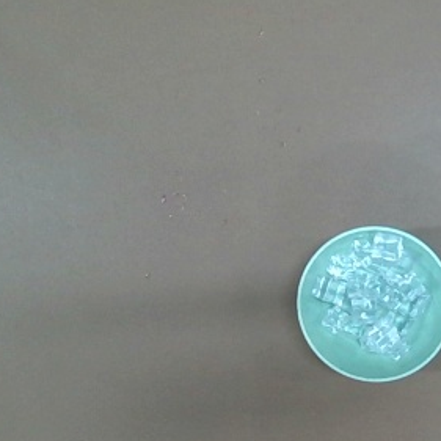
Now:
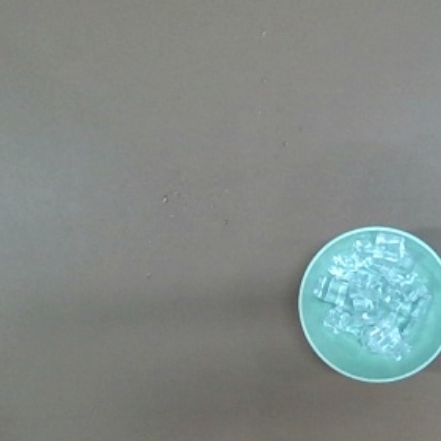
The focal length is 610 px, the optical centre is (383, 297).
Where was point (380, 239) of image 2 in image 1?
[378, 238]
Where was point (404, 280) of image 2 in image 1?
[402, 279]
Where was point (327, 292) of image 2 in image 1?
[325, 292]
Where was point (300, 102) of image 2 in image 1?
[298, 102]
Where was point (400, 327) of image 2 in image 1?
[399, 326]
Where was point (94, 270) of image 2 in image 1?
[93, 271]
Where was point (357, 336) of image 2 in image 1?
[355, 336]
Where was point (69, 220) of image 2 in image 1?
[68, 221]
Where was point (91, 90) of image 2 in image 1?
[89, 90]
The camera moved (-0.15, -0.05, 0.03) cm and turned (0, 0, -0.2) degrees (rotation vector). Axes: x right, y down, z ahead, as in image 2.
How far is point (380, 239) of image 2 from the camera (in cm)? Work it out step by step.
Match in image 1: (378, 238)
Lens distortion: small
With the camera's turn undone = (378, 238) rotated by (0, 0, 0.2) degrees = (378, 238)
Shift in x = 378 - 380 = -2 px, too small to triangulate
Estimated depth ≈ 52.9 cm
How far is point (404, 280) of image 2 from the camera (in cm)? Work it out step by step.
Match in image 1: (402, 279)
Lens distortion: small
With the camera's turn undone = (402, 279) rotated by (0, 0, 0.2) degrees = (402, 279)
Shift in x = 402 - 404 = -2 px, too small to triangulate
Estimated depth ≈ 54.0 cm
